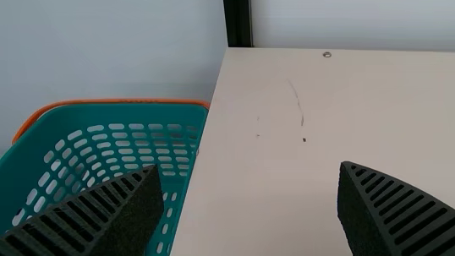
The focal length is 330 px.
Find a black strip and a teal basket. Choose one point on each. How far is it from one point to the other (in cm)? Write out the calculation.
Black strip: at (243, 23), depth ≈ 51.3 cm
Teal basket: at (85, 144), depth ≈ 56.7 cm
Gap in the image plane ≈ 33.3 cm
Depth gap = 56.7 - 51.3 = 5.4 cm
Total distance = sqrt(gap in the image plane^2 + depth gap^2) = sqrt(33.3^2 + 5.4^2) = 33.7 cm
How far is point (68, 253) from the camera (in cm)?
8.3
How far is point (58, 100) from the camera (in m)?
0.686
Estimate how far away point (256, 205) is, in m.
0.340
